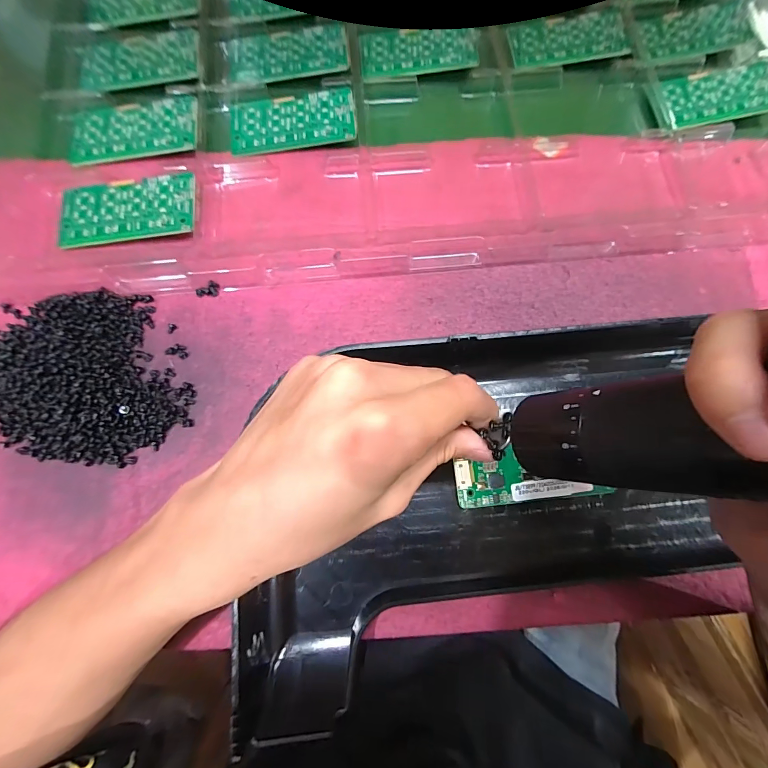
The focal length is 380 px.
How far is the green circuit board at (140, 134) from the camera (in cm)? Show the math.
Endpoints: (68, 140), (197, 121)
True span ≈ 9.6 cm
Apparent span = √((197 − 68)² + (140 − 121)²) = 130 px
Distance from the camera = focal length × true span / apparent span = 380 × 9.6 / 130 = 28.1 cm
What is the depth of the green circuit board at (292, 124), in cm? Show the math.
Endpoints: (230, 130), (355, 113)
True span ≈ 9.6 cm
Apparent span = √((355 − 230)² + (130 − 113)²) = 126 px
Distance from the camera = focal length × true span / apparent span = 380 × 9.6 / 126 = 29.0 cm
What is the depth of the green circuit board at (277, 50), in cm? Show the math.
Endpoints: (224, 66), (348, 47)
True span ≈ 10.2 cm
Apparent span = √((348 − 224)² + (66 − 47)²) = 125 px
Distance from the camera = focal length × true span / apparent span = 380 × 10.2 / 125 = 31.0 cm
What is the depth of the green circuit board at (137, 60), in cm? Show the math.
Endpoints: (77, 70), (199, 53)
True span ≈ 9.8 cm
Apparent span = √((199 − 77)² + (70 − 53)²) = 123 px
Distance from the camera = focal length × true span / apparent span = 380 × 9.8 / 123 = 30.3 cm
